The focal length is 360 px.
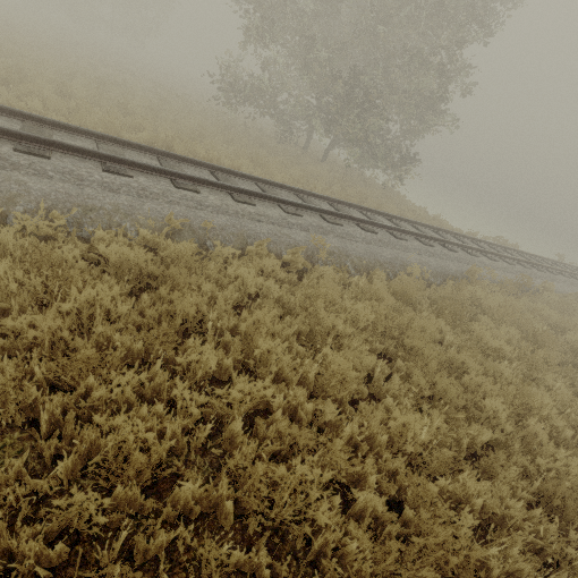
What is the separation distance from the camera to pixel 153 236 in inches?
230

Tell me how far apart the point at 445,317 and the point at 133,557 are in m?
7.32

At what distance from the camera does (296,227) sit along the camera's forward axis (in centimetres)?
898

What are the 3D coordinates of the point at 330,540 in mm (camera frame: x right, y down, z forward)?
(332, 2047, 2844)

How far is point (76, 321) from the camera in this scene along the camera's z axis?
3.76 m

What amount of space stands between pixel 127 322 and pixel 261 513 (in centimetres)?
257

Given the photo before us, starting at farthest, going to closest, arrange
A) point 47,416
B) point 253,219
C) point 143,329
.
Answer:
point 253,219 > point 143,329 > point 47,416

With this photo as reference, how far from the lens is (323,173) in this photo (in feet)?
62.3

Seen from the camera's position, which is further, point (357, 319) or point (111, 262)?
point (357, 319)

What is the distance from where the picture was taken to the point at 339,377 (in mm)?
4515

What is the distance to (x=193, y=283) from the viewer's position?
16.2 feet

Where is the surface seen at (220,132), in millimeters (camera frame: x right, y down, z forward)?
(-3421, -7649, 18195)

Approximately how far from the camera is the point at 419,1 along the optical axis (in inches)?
700

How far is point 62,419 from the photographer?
2.89 meters

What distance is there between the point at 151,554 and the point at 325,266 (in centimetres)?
614

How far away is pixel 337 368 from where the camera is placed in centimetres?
450

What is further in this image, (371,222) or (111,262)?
(371,222)

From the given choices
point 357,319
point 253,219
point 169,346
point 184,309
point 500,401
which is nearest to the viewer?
point 169,346

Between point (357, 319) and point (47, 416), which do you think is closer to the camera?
point (47, 416)

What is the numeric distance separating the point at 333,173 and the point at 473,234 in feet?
27.4

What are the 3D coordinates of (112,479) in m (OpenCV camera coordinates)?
(-1.30, 1.41, 2.52)

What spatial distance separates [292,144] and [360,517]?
24.2 m
